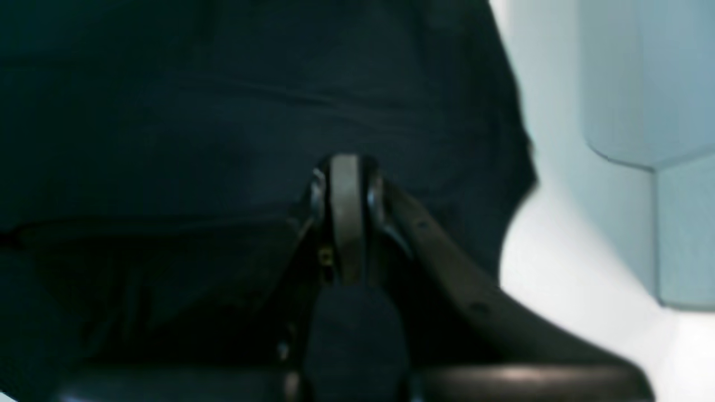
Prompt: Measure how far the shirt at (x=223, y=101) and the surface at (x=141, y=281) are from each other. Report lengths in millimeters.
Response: Roughly 127 mm

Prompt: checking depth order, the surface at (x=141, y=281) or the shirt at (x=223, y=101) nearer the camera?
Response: The surface at (x=141, y=281)

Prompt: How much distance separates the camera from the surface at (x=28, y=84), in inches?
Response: Roughly 7.8 in

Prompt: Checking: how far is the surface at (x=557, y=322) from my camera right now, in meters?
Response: Roughly 0.214 m

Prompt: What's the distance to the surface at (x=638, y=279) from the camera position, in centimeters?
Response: Roughly 22.8 cm

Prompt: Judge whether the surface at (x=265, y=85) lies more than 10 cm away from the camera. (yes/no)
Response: Yes

